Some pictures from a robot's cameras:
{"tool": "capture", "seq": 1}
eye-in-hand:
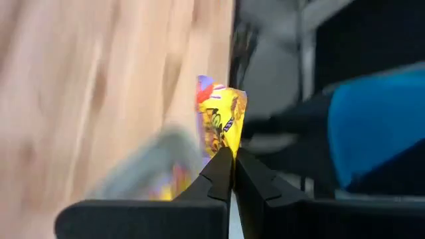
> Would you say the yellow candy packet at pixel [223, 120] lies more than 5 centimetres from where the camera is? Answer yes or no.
yes
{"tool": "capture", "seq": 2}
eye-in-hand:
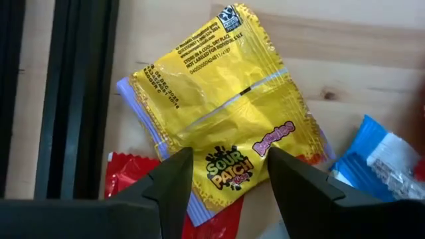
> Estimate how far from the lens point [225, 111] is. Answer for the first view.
About 12.2 centimetres from the camera.
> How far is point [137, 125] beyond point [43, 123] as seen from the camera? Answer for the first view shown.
6.3 centimetres farther.
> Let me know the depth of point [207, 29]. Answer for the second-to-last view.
Point [207, 29] sits about 40.5 centimetres away.
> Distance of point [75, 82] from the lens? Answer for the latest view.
The depth is 10.0 centimetres.
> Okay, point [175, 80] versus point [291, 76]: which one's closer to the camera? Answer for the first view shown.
Point [175, 80] is nearer.
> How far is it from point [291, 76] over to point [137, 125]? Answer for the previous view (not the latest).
186.7 centimetres or so.
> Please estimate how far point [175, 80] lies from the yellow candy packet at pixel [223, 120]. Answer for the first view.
They're about 25.4 centimetres apart.
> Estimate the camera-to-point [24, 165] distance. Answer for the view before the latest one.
Maybe 23.6 centimetres.
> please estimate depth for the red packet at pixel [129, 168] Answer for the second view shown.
That's 10.7 centimetres.
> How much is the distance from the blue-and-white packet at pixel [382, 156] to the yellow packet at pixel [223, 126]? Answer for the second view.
I'd say 7.3 centimetres.
